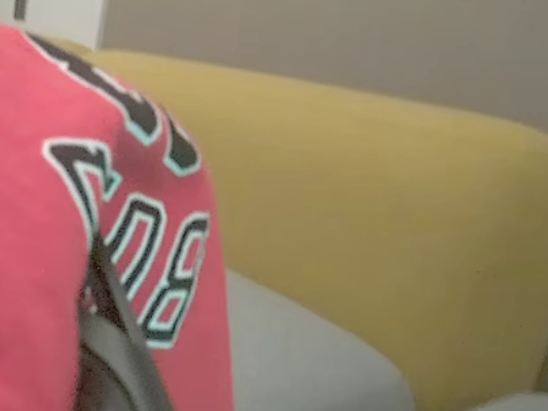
Question: distance camera point (456, 246)
Answer in inches. Tell me briefly.
Answer: Approximately 37.7 inches.

Question: Camera distance of point (495, 198), in inches? Tell me briefly.
Answer: I'd say 37.2 inches.

Question: Estimate how far point (495, 198) lies from point (449, 391) in the physical scene. Answer in inches. Tell me briefly.
Answer: Best guess: 9.9 inches.

Question: Point (456, 246) and point (493, 357): distance, in inches? Tell me briefly.
Answer: My estimate is 6.2 inches.

Question: Say how far point (514, 251) is from point (280, 327). Answer in inches. Tell me briefly.
Answer: ~11.6 inches

Question: What's the camera's distance to point (493, 357), in inches? Tell me briefly.
Answer: Close to 39.8 inches.

Question: How far off is point (280, 327) from whoever took this picture, in inches? Tell me briefly.
Answer: 36.6 inches from the camera.

Question: i need the depth for point (514, 251)
Answer in inches. Tell me briefly.
Answer: Its depth is about 38.2 inches.

